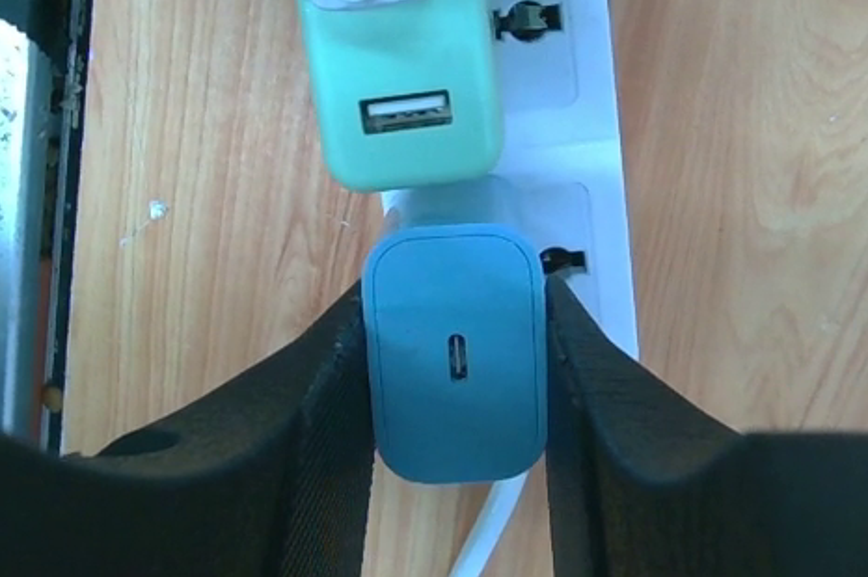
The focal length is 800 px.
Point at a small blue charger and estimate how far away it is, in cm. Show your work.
Pixel: (451, 281)
Edge pixels: (368, 340), (544, 325)
Apparent size = √((544 - 368)² + (340 - 325)²) = 177 px
True size ≈ 2.7 cm
Depth = focal length × true size / apparent size = 800 × 2.7 / 177 = 12.2 cm
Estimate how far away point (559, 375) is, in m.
0.11
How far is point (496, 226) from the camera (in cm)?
11.9
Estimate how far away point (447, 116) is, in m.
0.11
